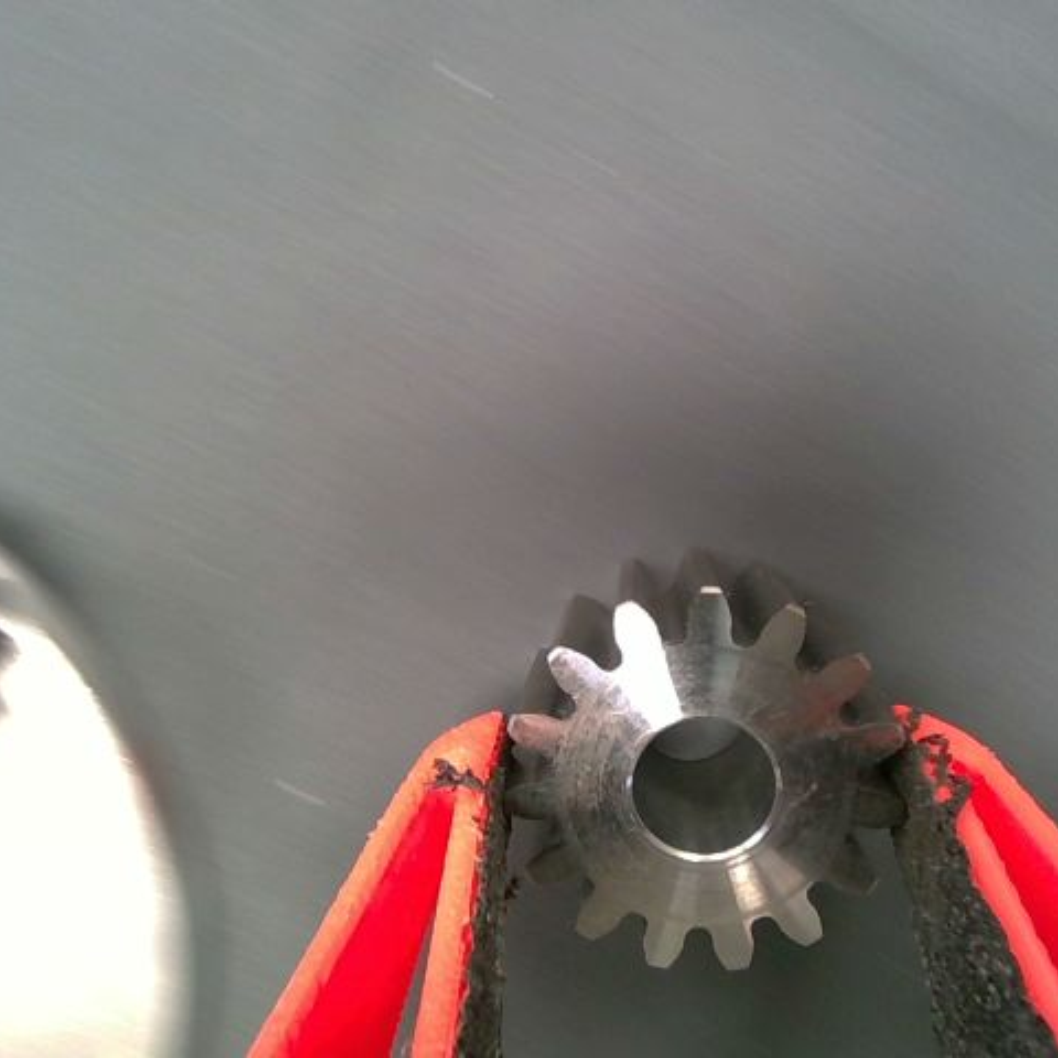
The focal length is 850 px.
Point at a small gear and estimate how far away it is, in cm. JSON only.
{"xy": [708, 838], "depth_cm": 8.7}
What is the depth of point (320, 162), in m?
0.10
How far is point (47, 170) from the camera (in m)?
0.10
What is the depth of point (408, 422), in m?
0.11
